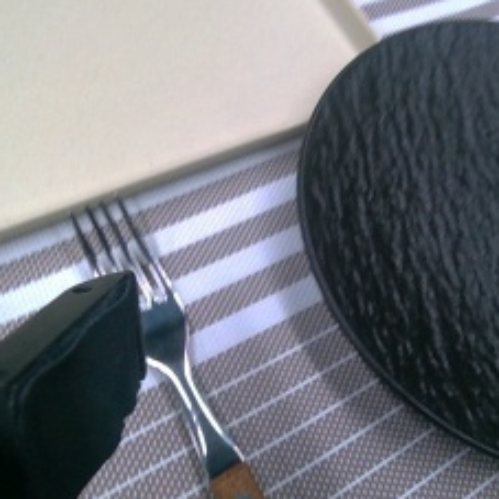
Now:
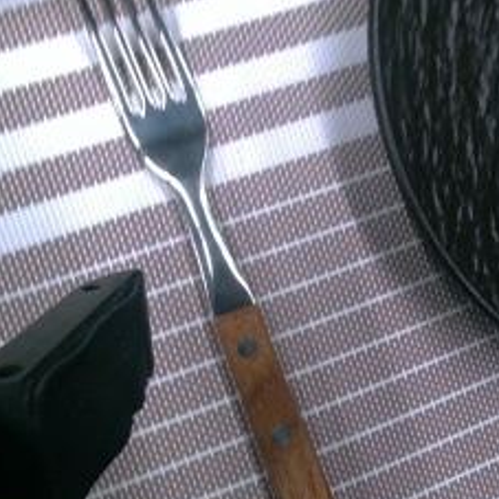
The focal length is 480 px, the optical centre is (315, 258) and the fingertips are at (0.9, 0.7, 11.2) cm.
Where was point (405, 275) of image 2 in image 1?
[371, 413]
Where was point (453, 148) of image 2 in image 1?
[384, 300]
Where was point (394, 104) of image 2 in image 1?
[330, 275]
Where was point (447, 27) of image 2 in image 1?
[358, 216]
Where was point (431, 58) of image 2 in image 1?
[352, 238]
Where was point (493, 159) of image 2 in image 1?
[417, 303]
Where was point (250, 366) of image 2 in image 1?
out of view
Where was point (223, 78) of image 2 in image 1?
[194, 279]
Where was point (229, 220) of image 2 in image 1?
[213, 392]
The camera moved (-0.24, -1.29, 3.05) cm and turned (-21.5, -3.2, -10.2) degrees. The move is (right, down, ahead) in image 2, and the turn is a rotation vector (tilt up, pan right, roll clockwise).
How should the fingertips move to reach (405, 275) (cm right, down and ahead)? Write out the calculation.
In image 1: (371, 413)
Lens distortion: small
Without the rotation = (371, 413) rotated by (21.5, 3.2, 10.2) degrees = (384, 238)
Shift in y = 238 − 275 = -37 px
Pixels from centre = 238 − 258 = -20 px
Depth = (focal length × move down − pixels from centre × move ahead) / shift = (480 × (-1.29) − (-20) × 3.05) / (-37) = (-619.2 − (-61)) / (-37) = -558.2 / (-37) = 15.1 cm
Right of the camera = (x − centre x) × depth / focal length = (405 − 315) × 15.1 / 480 = 2.8 cm
Down from the camera = (y − centre y) × depth / focal length = (275 − 258) × 15.1 / 480 = 0.5 cm
Offset = (right, down, depth) − fingertips = (2.8, 0.5, 15.1) − (0.9, 0.7, 11.2) = (1.9, -0.2, 3.9) cm
Would the fingertips close on that exact spot? no
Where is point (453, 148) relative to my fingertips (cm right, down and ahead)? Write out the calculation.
In image 1: (384, 300)
Lens distortion: small
Without the rotation = (384, 300) rotated by (21.5, 3.2, 10.2) degrees = (422, 131)
Shift in x = 422 − 453 = -31 px
Pixels from centre = 422 − 315 = 107 px
Depth = (focal length × move right − pixels from centre × move ahead) / shift = (480 × (-0.24) − 107 × 3.05) / (-31) = (-115.2 − 326.35) / (-31) = -441.55 / (-31) = 14.2 cm
Right of the camera = (x − centre x) × depth / focal length = (453 − 315) × 14.2 / 480 = 4.1 cm
Down from the camera = (y − centre y) × depth / focal length = (148 − 258) × 14.2 / 480 = -3.3 cm
Offset = (right, down, depth) − fingertips = (4.1, -3.3, 14.2) − (0.9, 0.7, 11.2) = (3.2, -4.0, 3.0) cm
Would the fingertips close on that exact spot? no
